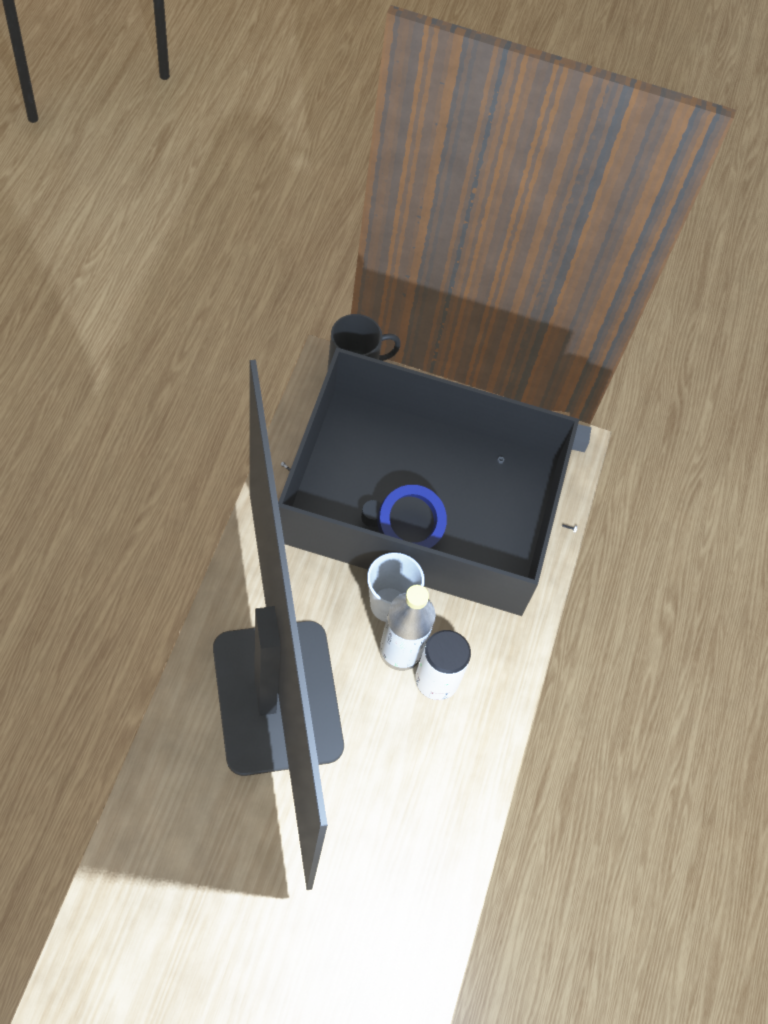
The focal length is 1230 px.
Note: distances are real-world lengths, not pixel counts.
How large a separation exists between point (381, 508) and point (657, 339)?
4.855 feet

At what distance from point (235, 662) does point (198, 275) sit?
1.530 meters

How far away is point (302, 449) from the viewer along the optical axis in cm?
186.6

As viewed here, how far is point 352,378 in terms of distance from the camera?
200.8 centimetres

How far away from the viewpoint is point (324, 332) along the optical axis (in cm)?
304.6

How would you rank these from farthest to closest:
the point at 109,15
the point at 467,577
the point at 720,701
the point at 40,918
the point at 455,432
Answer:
the point at 109,15, the point at 720,701, the point at 40,918, the point at 455,432, the point at 467,577

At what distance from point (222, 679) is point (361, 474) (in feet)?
1.345

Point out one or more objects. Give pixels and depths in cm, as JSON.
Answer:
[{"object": "cup", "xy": [391, 581], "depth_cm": 188.5}]

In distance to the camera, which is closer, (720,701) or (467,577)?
(467,577)

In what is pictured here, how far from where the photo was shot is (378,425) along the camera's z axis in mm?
2035

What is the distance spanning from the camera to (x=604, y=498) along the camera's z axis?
290.6cm

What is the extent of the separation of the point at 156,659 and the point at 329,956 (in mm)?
1089

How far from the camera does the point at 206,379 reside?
2.951 m

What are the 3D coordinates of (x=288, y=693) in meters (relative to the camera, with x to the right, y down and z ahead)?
(-0.118, 0.225, 1.526)

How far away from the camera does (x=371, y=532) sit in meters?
1.813

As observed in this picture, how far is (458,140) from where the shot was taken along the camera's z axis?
6.919ft

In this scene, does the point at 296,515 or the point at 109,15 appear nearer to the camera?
the point at 296,515

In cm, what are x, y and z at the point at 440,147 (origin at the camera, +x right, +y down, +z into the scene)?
(9.8, -63.1, 213.6)
